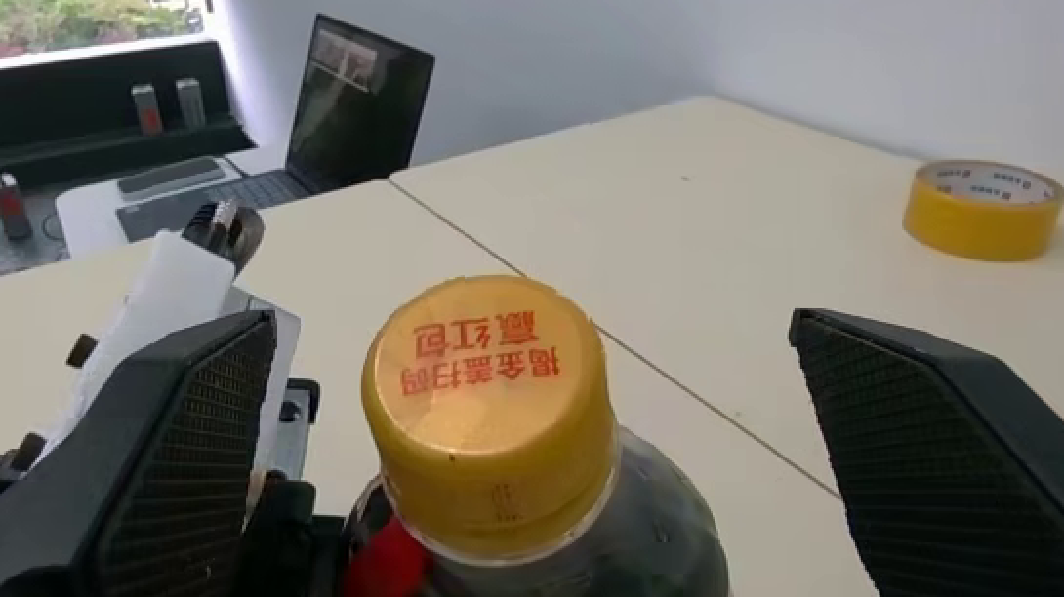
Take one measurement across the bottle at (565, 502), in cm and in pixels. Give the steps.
Physical size ≈ 5.3 cm
Endpoints: (358, 502), (705, 502)
Size in pixels = 705 − 358 = 347 px
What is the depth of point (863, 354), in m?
0.087
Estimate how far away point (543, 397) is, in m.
0.078
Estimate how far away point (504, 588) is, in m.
0.092
